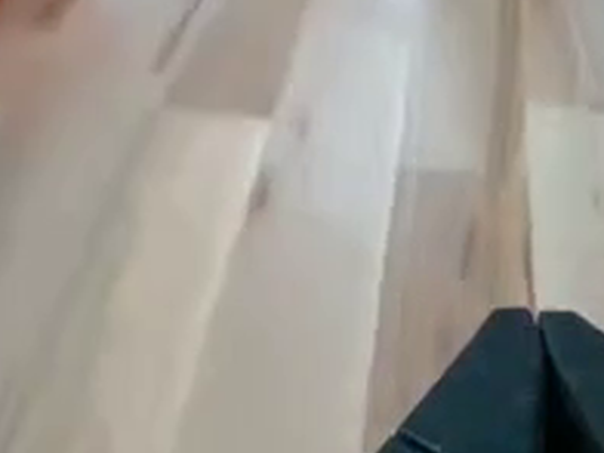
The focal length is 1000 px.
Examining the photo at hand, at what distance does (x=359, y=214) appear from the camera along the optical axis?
312 mm

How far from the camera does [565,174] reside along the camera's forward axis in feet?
1.087

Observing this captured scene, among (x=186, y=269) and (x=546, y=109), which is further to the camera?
(x=546, y=109)

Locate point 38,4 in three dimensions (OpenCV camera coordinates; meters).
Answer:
(-0.103, -0.088, 0.413)

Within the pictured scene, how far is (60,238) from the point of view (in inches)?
11.78

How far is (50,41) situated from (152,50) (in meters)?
0.037

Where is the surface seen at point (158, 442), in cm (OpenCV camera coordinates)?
(-3.2, 5.0, 24.2)

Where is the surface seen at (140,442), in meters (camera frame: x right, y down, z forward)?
(-0.037, 0.050, 0.242)

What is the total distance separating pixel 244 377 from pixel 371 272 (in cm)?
5.4

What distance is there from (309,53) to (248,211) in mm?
102

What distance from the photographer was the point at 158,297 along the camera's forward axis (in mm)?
281

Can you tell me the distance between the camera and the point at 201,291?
0.930 ft

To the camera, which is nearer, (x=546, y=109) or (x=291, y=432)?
(x=291, y=432)

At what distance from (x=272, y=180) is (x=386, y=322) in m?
0.073

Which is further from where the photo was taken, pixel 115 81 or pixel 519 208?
pixel 115 81

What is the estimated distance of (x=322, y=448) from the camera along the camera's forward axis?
24.1cm

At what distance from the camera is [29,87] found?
36.2 cm

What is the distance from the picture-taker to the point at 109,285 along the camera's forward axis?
28.4 centimetres

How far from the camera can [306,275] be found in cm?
28.9

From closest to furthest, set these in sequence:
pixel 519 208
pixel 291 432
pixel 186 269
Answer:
1. pixel 291 432
2. pixel 186 269
3. pixel 519 208

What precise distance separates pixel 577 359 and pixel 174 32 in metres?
0.330

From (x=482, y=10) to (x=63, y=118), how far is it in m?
0.184

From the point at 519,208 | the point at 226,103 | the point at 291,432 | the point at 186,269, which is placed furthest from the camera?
the point at 226,103
